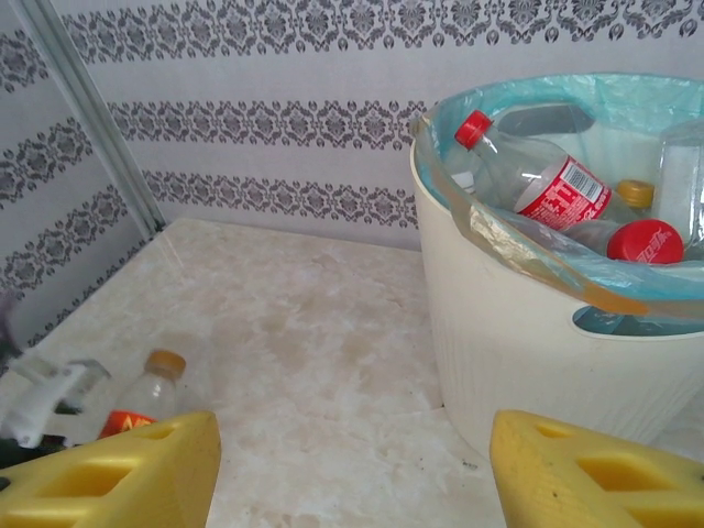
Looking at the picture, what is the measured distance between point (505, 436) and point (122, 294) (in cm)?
76.2

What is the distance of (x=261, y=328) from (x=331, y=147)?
11.17 inches

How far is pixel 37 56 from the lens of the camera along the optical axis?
0.67m

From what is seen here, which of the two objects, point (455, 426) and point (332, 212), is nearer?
point (455, 426)

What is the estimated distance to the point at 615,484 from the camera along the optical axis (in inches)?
2.83

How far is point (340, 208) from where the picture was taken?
71.3cm

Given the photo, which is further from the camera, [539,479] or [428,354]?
[428,354]

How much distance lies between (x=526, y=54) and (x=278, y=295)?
45.5 cm

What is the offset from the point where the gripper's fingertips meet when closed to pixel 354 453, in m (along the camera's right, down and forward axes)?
(0.002, 0.163, 0.370)

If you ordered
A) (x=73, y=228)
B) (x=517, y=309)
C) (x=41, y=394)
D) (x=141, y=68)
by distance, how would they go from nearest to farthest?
(x=517, y=309) < (x=41, y=394) < (x=141, y=68) < (x=73, y=228)

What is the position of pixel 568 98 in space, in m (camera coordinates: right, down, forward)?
(0.197, -0.155, 0.391)

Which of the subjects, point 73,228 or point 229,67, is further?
point 73,228

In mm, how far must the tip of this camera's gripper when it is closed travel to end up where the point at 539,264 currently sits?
153

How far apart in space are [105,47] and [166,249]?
34.0cm

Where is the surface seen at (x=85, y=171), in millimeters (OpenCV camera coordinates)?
(-477, -175, 766)

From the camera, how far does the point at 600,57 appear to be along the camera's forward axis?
1.464ft

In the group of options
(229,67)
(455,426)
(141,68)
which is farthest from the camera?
(141,68)

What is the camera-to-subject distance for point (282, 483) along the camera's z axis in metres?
0.45

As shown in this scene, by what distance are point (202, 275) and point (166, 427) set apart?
68.3 centimetres

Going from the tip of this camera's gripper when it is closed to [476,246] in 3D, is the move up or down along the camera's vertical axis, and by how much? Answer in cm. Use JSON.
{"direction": "up", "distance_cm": 4.7}

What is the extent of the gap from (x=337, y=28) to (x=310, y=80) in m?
0.08

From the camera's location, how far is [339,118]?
0.61 m

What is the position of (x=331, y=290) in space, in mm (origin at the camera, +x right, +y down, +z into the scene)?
(-31, 34, 657)

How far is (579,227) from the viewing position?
277mm

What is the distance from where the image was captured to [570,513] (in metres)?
0.06

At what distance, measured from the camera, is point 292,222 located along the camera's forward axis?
2.545 feet

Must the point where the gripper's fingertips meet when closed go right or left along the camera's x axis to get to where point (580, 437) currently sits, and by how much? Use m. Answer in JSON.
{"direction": "right", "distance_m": 0.040}
